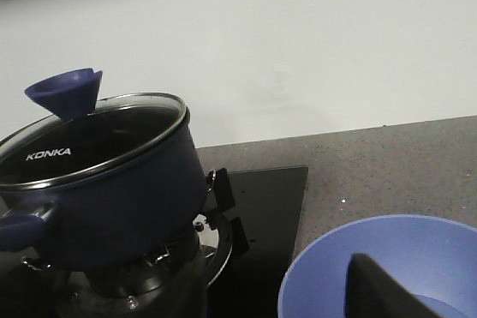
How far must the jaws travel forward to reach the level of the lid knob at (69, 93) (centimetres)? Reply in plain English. Along the tool axis, the lid knob at (69, 93) sits beyond the tool tip by 24.6 cm.
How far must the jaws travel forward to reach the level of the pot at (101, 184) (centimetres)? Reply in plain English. Along the tool axis, the pot at (101, 184) sits beyond the tool tip by 18.4 cm.
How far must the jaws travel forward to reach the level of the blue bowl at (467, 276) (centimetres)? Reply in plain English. Along the tool axis, the blue bowl at (467, 276) sits beyond the tool tip by 14.5 cm.
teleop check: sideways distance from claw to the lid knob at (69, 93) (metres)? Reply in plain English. The left/right gap between the gripper fingers and the lid knob at (69, 93) measures 0.165 m left.
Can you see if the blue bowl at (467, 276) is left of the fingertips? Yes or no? no
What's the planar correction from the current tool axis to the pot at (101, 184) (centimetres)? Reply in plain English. The sideways and vertical offset from the gripper's axis to the pot at (101, 184) is 12.4 cm left and 4.3 cm down.
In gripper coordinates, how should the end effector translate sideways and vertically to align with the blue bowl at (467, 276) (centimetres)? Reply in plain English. The sideways and vertical offset from the gripper's axis to the blue bowl at (467, 276) is 13.1 cm right and 9.6 cm down.
